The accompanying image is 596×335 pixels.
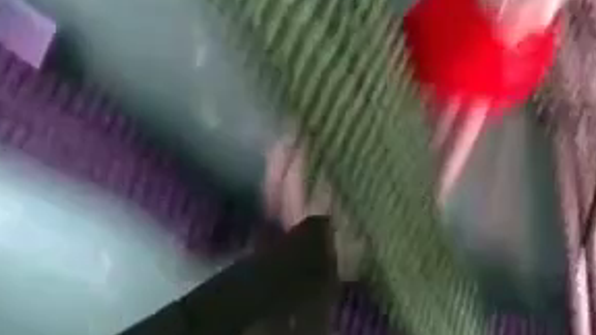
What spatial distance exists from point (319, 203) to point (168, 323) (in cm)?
4.6

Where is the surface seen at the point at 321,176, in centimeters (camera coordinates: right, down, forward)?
(0.4, 0.1, 11.0)

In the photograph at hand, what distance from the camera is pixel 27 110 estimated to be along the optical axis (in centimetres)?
12.9

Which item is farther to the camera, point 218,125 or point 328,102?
point 218,125

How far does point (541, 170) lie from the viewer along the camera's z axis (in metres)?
0.126

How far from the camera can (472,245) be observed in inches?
5.23

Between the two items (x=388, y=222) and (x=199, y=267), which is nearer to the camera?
(x=388, y=222)

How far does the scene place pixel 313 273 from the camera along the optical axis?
0.301 ft

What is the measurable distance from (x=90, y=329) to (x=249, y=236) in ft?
0.133

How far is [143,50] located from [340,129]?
0.042m

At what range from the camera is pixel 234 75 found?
12.6 centimetres

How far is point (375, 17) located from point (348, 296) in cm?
5.2

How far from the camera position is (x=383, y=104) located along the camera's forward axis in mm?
105

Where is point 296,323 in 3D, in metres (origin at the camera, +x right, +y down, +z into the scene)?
(0.000, 0.019, 0.086)

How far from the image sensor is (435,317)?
0.380 feet

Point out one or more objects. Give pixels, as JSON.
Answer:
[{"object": "green cable", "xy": [317, 21]}]

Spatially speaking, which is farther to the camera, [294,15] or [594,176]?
[594,176]

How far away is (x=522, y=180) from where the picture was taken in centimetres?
12.8
